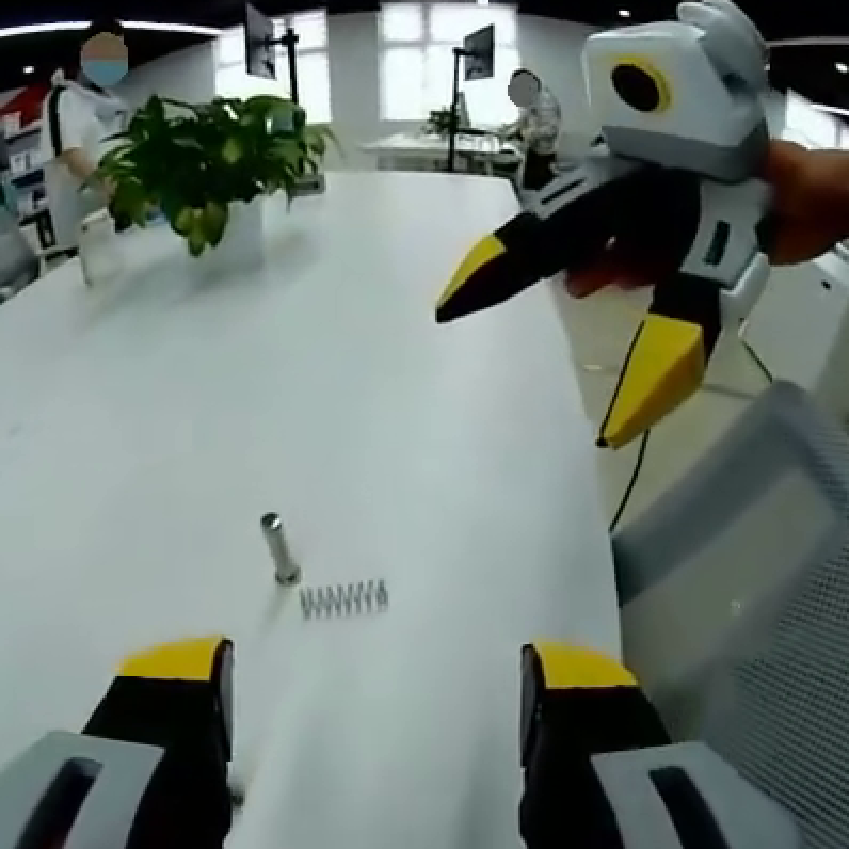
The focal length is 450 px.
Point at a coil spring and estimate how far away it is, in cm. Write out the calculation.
Location: (338, 600)
Opposite edges: (302, 604), (387, 595)
Apparent size = √((387 - 302)² + (604 - 595)²) = 85 px
Real size ≈ 5.3 cm
Distance = focal length × real size / apparent size = 450 × 5.3 / 85 = 28.1 cm
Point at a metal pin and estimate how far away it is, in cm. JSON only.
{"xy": [284, 568], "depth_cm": 26.5}
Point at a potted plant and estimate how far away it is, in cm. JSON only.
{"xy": [186, 163], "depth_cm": 51.8}
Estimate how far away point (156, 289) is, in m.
0.675
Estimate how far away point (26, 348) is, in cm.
55.7
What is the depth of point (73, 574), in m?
0.267
